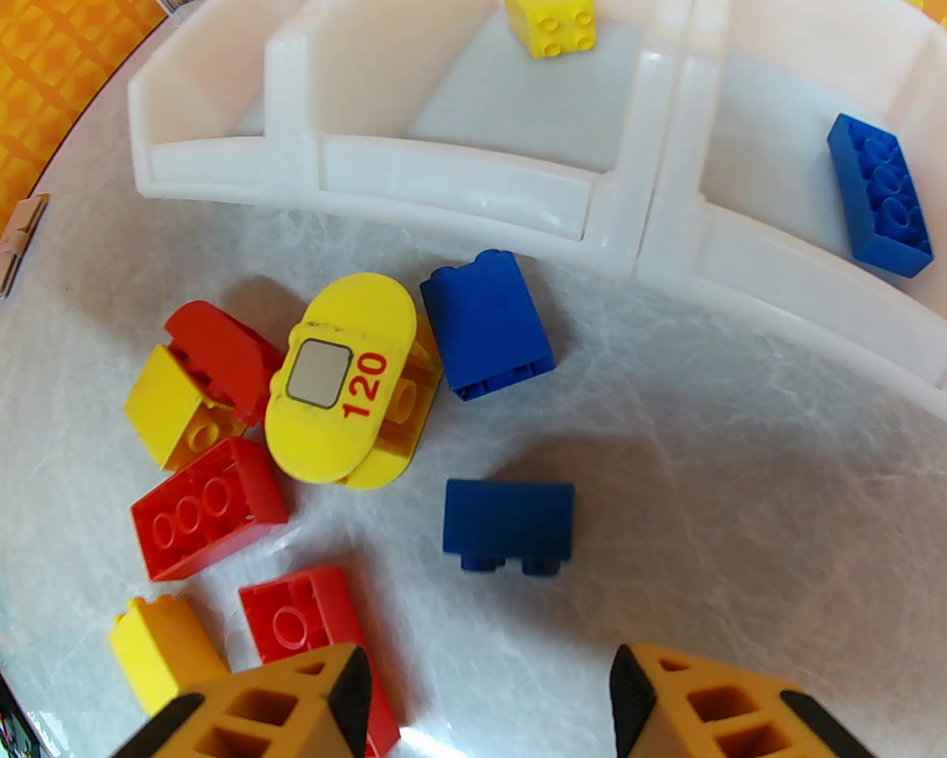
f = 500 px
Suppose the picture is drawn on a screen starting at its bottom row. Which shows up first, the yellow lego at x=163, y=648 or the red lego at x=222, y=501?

the yellow lego

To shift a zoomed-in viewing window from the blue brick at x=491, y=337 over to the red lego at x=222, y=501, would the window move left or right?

left

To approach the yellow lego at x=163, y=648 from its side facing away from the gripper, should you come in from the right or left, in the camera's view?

left

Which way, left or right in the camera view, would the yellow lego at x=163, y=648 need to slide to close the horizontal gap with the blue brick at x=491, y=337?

right

